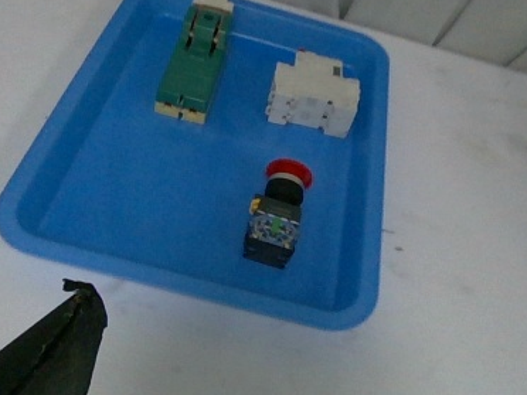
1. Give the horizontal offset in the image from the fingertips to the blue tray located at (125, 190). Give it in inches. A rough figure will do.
5 inches left, roughly.
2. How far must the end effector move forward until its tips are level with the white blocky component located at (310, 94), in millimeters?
Estimated 368 millimeters.
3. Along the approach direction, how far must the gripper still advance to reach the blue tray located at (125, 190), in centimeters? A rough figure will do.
That'd be 29 centimeters.
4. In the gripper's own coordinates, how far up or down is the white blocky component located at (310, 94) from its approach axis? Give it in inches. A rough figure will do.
It's 4 inches down in the gripper's frame.
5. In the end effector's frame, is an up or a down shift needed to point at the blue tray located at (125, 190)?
Shift down.
